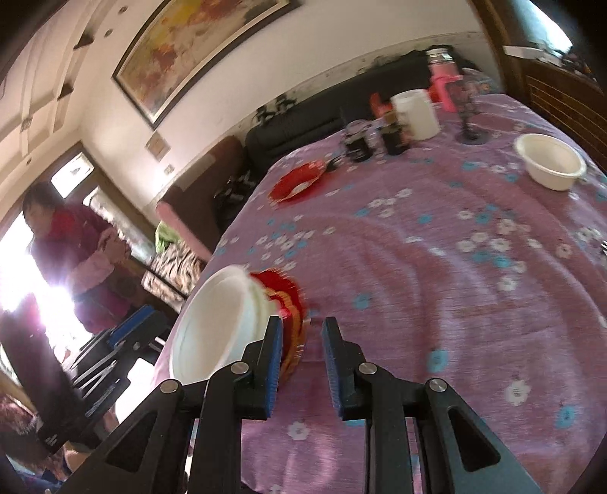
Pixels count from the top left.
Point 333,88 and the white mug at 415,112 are 1.264 meters apart.
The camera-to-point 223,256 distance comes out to 0.527 meters.
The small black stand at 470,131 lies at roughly 0.340 meters from the camera.
